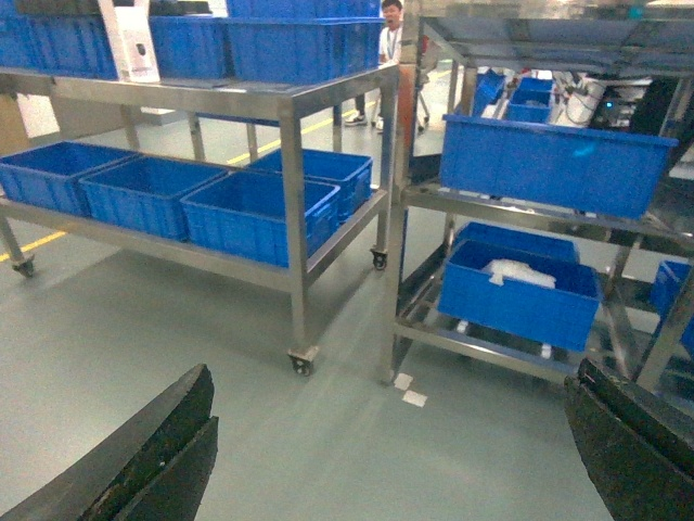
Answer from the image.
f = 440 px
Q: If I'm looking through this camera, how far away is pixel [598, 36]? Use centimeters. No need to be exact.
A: 92 centimeters
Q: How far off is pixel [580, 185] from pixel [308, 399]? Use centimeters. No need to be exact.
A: 98 centimeters
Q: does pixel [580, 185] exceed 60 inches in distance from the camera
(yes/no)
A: No
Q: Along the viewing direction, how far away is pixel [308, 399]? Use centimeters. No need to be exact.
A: 140 centimeters
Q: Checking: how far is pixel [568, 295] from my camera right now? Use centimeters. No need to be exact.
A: 118 centimeters
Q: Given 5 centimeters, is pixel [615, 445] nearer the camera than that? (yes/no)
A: No
